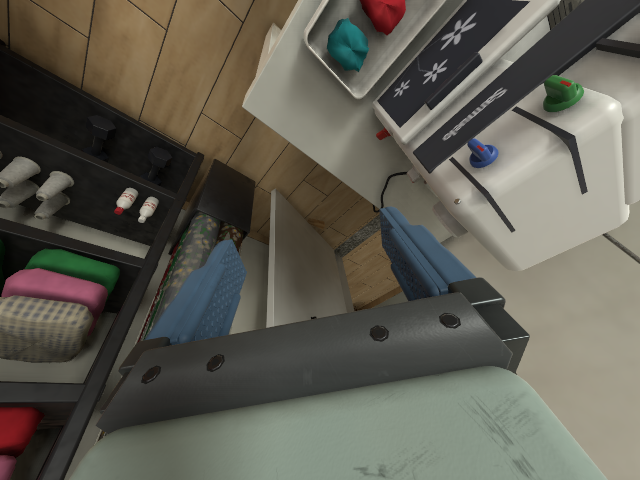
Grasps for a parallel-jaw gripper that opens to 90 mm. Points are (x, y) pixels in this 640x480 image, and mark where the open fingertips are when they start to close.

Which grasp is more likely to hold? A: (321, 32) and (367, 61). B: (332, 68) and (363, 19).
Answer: A

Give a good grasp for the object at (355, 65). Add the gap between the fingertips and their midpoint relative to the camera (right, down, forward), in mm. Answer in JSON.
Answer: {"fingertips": [[326, 21], [366, 66]], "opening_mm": 80, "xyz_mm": [39, -276, 328]}

